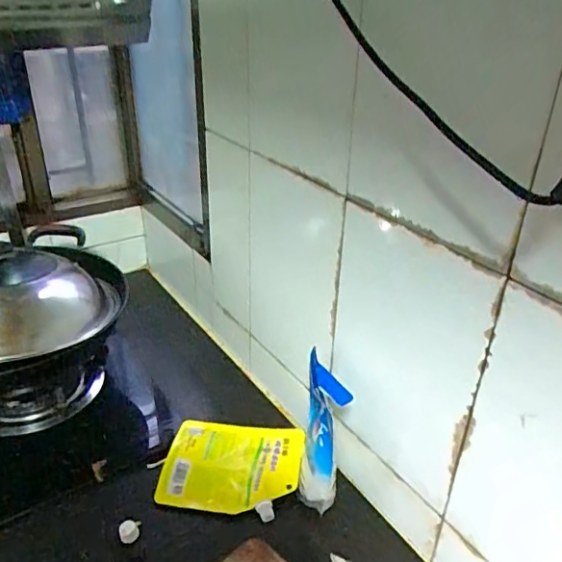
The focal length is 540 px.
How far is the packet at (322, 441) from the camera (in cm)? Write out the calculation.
Edges: (313, 347), (322, 514)
Real size ≈ 19.8 cm
Size in the image = sqrt((322 - 313)^2 + (514 - 347)^2) = 167 px
Distance = focal length * real size / size in the image = 540 * 19.8 / 167 = 64.0 cm
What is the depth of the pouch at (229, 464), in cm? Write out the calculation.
Edges: (165, 459), (299, 481)
Real size ≈ 17.9 cm
Size in the image = sqrt((299 - 165)^2 + (481 - 459)^2) = 136 px
Distance = focal length * real size / size in the image = 540 * 17.9 / 136 = 71.1 cm
